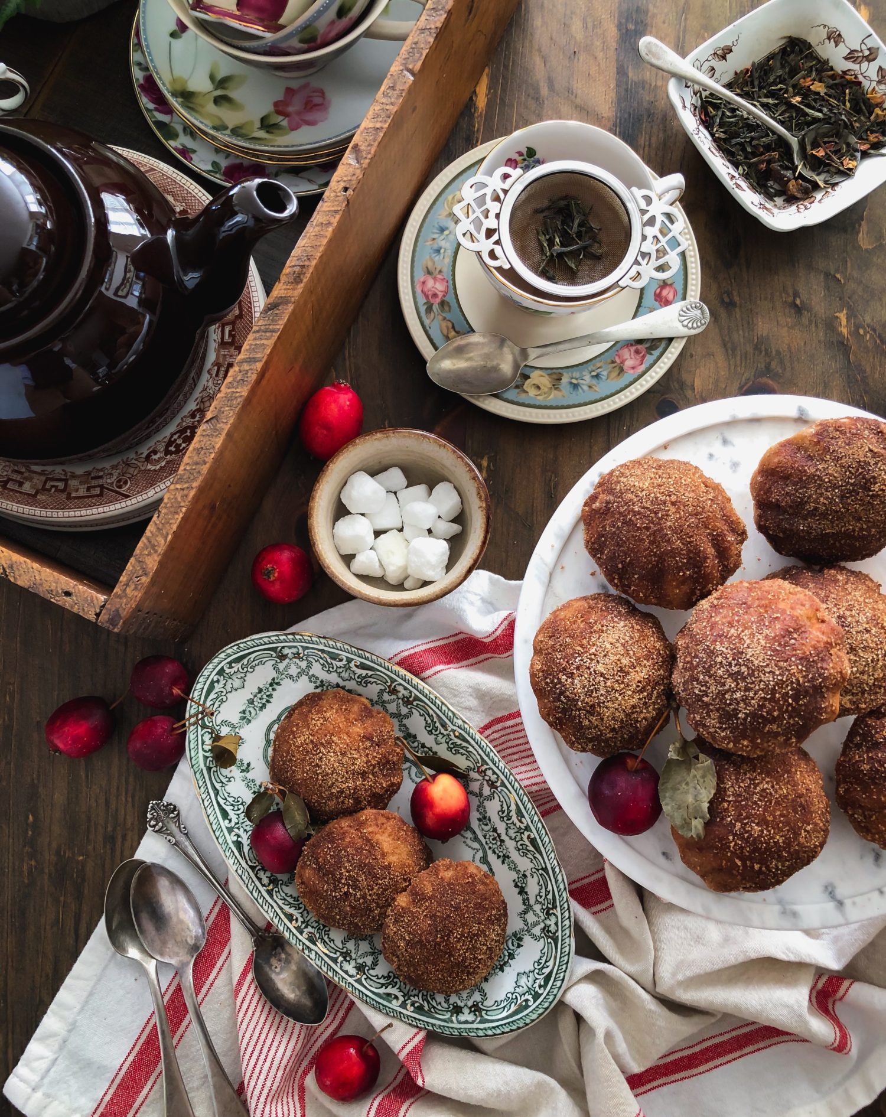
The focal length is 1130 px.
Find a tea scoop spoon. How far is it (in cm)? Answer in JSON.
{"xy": [508, 358], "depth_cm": 55.0}
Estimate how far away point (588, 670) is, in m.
0.485
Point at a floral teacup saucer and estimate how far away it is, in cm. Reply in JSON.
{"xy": [478, 307], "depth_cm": 56.4}
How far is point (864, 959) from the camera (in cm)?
55.5
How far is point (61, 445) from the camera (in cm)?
46.8
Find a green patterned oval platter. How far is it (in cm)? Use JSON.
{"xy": [486, 837], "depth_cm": 54.5}
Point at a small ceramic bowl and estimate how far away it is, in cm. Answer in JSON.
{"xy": [419, 471], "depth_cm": 56.6}
